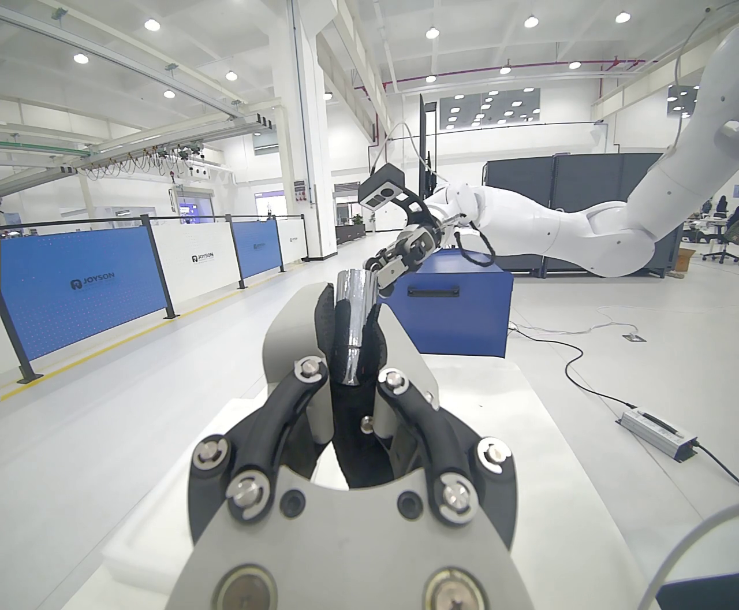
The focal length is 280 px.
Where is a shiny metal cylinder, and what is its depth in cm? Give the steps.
Location: (355, 285)
Endpoints: (351, 385), (358, 269)
Apparent size = √((358 − 351)² + (385 − 269)²) = 116 px
Real size ≈ 5.1 cm
Depth = focal length × real size ÷ apparent size = 280 × 5.1 ÷ 116 = 12.3 cm
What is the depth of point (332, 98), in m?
6.625
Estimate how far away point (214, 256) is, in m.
4.016
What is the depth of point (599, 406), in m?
1.359
